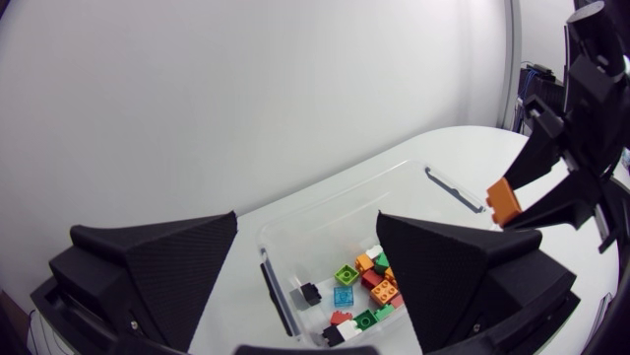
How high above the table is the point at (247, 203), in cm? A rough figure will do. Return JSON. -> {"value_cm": 2}
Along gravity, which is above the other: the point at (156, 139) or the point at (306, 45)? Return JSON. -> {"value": "point at (306, 45)"}
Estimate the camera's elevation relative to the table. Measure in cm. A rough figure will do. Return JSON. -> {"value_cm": 39}
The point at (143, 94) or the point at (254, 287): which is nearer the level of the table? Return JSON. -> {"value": "point at (254, 287)"}
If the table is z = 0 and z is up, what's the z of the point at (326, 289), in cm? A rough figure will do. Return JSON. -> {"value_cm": 0}
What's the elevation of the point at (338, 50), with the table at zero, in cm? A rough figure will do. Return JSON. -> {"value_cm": 33}
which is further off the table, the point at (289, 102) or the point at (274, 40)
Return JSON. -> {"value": "point at (274, 40)"}
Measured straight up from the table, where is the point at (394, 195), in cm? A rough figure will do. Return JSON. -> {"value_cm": 12}
